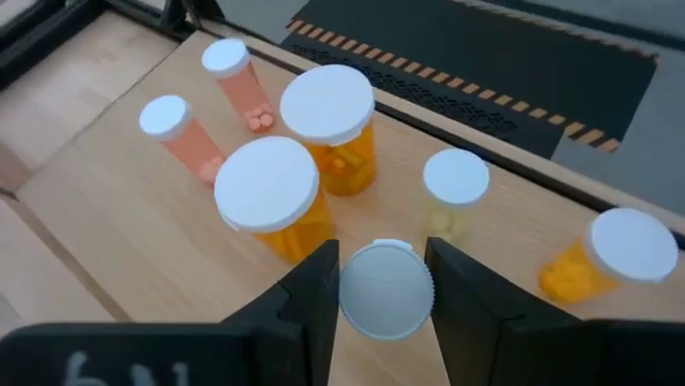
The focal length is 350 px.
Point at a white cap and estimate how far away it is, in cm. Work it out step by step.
Location: (386, 280)
Opposite edges: (386, 239), (386, 339)
Size in the image = 339 - 239 = 100 px
True size ≈ 2.6 cm
Distance from the camera = focal length · true size / size in the image = 350 · 2.6 / 100 = 9.1 cm
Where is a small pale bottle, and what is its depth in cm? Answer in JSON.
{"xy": [227, 63], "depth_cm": 19.4}
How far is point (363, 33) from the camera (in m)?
1.56
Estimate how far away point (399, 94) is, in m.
0.64
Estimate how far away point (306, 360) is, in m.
0.07
